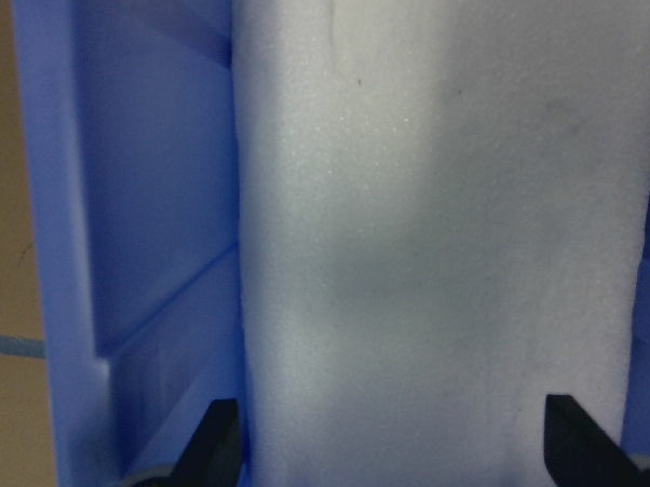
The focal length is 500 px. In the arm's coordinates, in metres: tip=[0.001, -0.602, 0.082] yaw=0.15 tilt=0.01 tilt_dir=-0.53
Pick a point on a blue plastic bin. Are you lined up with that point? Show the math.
Blue plastic bin: pixel (125, 66)
Going straight down, the gripper lands at: (377, 347)
Gap right in the picture ≈ -0.063 m
Gap up in the picture ≈ 0.103 m
Picture right, in the arm's axes = (cos(yaw), sin(yaw)) = (cos(0.15), sin(0.15)) = (0.989, 0.149)
Picture up, in the arm's axes = (-sin(yaw), cos(yaw)) = (-0.149, 0.989)
Move = gap right × picture right + gap up × picture up = -0.063 × (0.989, 0.149) + 0.103 × (-0.149, 0.989) = (-0.078, 0.092) m
New position = tip + move = (0.001, -0.602) + (-0.078, 0.092) = (-0.077, -0.510) m
Distance to move = √((-0.078)² + 0.092²) = 0.121 m
Lined up (within 0.02 m)? 0.121 ≥ 0.02, so no
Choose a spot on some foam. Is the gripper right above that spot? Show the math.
Foam: pixel (447, 127)
Going straight down, the gripper lands at: (377, 347)
Gap right in the picture ≈ 0.030 m
Gap up in the picture ≈ 0.093 m
Picture right, in the arm's axes = (cos(yaw), sin(yaw)) = (cos(0.15), sin(0.15)) = (0.989, 0.149)
Picture up, in the arm's axes = (-sin(yaw), cos(yaw)) = (-0.149, 0.989)
Move = gap right × picture right + gap up × picture up = 0.030 × (0.989, 0.149) + 0.093 × (-0.149, 0.989) = (0.016, 0.096) m
New position = tip + move = (0.001, -0.602) + (0.016, 0.096) = (0.017, -0.506) m
Distance to move = √(0.016² + 0.096²) = 0.097 m
Lined up (within 0.02 m)? 0.097 ≥ 0.02, so no
